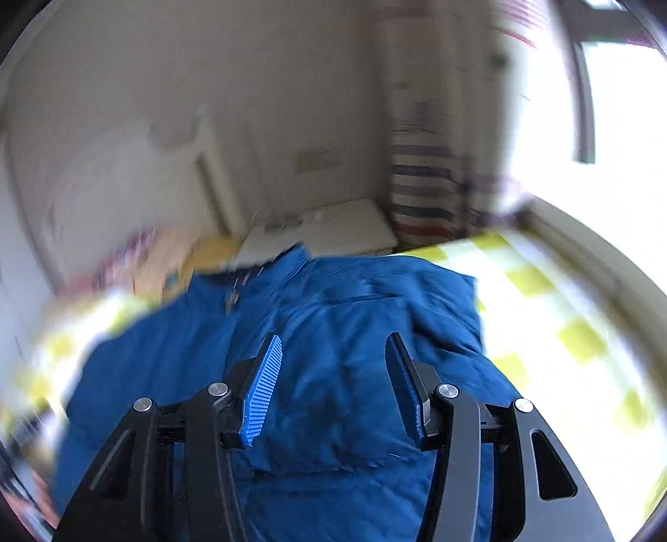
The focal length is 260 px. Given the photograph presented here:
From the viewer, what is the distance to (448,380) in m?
0.161

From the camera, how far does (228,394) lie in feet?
0.238

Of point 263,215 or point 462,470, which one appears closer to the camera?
point 462,470

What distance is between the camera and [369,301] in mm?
241

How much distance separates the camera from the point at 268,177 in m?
0.978

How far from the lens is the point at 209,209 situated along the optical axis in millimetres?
1006

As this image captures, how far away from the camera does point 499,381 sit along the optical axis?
0.150 meters

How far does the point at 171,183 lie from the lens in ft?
3.033

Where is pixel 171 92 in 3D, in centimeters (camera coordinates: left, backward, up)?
(66.7, -73.8, 74.2)

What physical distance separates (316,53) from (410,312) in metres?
0.997

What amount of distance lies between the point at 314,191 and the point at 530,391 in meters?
0.994

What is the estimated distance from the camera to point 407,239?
0.785 m

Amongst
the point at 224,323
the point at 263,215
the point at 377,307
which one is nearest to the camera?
the point at 377,307

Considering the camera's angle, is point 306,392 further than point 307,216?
No

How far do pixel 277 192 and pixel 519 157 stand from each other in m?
0.894

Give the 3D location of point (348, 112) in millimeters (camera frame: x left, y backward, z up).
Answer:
(-55, -868, 604)

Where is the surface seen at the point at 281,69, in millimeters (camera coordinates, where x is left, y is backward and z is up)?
(193, -757, 755)

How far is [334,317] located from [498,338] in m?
0.168

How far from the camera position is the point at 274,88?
797mm

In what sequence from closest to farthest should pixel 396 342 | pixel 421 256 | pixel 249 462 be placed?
pixel 396 342 < pixel 249 462 < pixel 421 256

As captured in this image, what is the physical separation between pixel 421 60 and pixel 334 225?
23.78 inches

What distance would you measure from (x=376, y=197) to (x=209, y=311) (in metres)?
0.889

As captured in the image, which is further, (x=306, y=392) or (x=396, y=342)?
(x=306, y=392)
